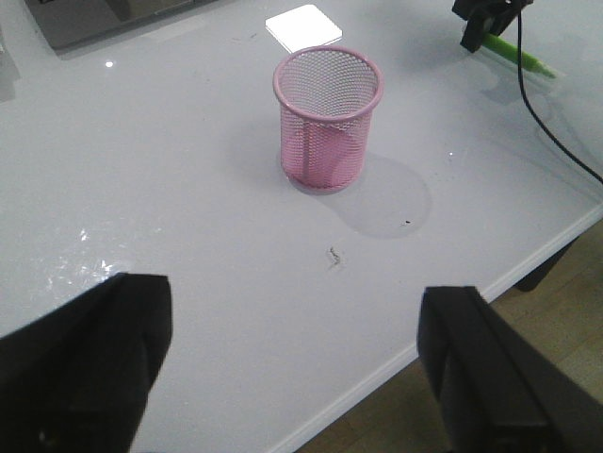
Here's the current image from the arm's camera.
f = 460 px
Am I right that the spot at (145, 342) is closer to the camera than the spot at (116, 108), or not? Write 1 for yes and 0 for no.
1
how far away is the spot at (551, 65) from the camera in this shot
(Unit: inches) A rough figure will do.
about 21 inches
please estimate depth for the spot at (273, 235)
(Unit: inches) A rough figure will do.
about 16 inches
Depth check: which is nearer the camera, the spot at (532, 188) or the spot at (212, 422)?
the spot at (212, 422)
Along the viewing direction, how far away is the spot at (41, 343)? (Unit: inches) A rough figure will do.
about 3 inches
